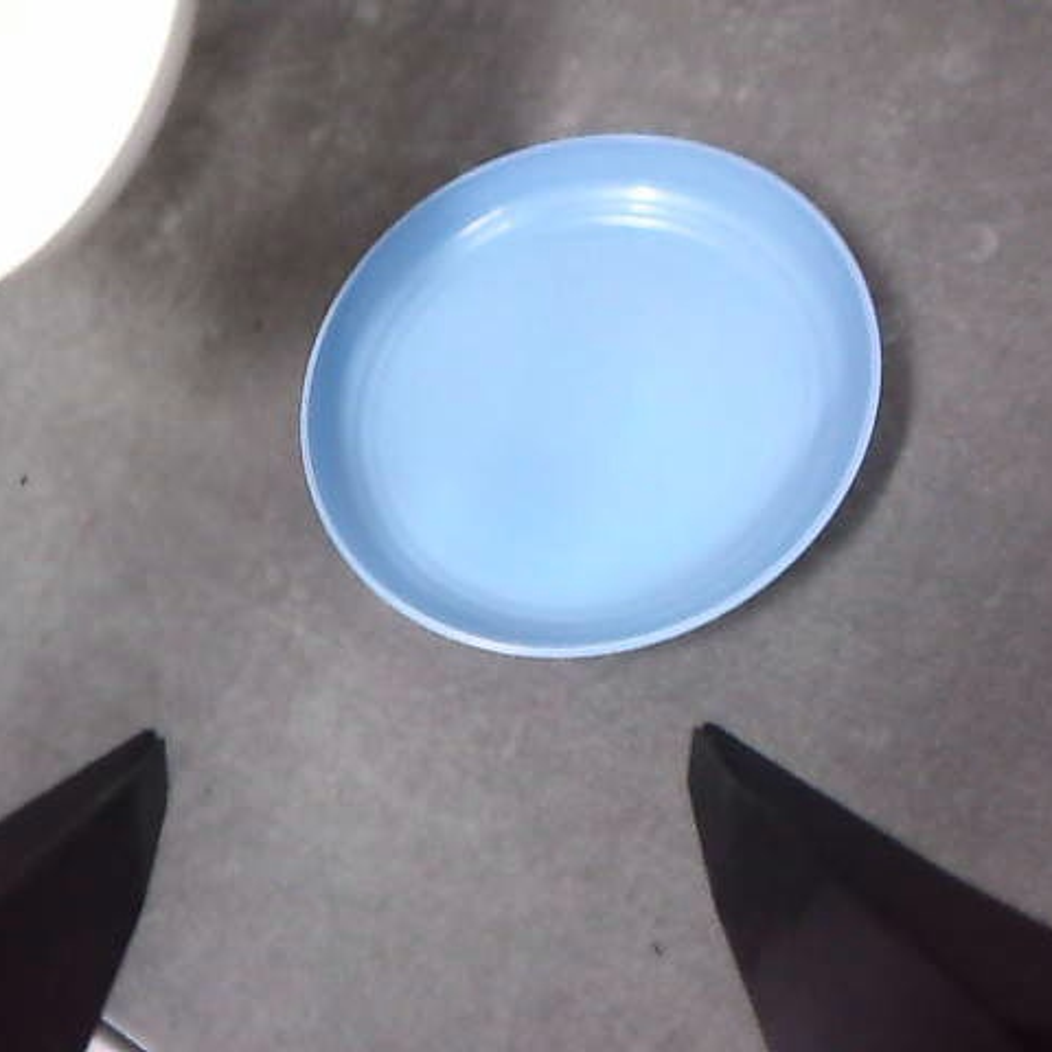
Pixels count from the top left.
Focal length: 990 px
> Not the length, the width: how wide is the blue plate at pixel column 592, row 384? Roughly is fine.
I'd put it at 19 centimeters.
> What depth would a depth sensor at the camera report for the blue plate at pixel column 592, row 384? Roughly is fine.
It's 36 centimeters away.
